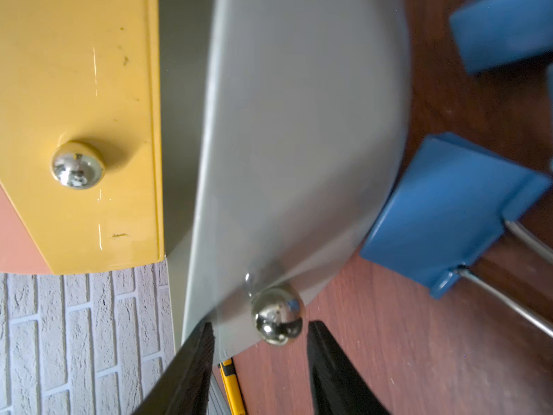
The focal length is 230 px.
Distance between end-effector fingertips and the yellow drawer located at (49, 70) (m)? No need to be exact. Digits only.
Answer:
0.13
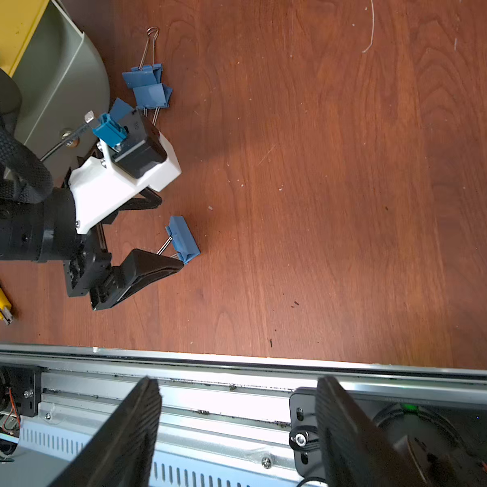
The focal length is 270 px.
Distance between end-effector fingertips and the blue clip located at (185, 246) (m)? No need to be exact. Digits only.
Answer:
0.23
